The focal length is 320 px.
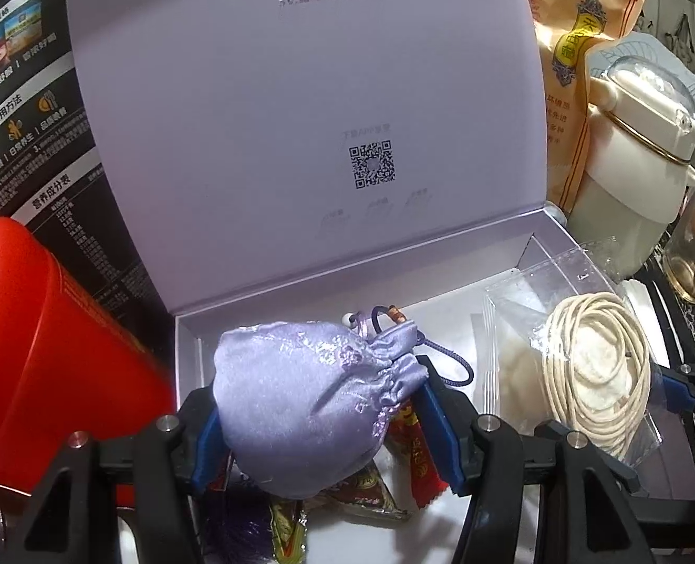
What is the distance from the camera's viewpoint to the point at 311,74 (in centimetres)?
10.5

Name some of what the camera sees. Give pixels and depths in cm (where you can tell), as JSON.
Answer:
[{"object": "raised lid", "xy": [305, 78], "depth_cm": 10.6}, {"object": "lilac satin drawstring pouch", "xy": [311, 404], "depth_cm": 7.6}, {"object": "open lilac box", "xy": [447, 309], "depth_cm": 19.2}, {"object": "red canister", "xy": [11, 341]}]

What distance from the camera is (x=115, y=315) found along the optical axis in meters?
0.147

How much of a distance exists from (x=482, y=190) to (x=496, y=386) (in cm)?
10.7

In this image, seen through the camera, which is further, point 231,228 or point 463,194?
point 463,194

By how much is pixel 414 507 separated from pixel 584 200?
0.215 metres

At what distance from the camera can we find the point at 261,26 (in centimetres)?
9.0

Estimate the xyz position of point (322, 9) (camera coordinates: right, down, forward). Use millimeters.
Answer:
(-8, -106, 92)

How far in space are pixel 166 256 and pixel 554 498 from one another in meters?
0.162

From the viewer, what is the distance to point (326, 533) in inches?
4.88

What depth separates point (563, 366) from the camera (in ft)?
0.359

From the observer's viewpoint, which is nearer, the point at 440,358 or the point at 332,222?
the point at 332,222

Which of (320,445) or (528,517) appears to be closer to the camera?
(320,445)

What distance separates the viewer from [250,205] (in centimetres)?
12.5

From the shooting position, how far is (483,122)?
0.132 meters

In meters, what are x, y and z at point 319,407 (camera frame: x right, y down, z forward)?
(-0.007, 0.032, 0.077)

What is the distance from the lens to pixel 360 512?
4.53 inches

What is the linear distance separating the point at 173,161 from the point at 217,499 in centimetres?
13.2
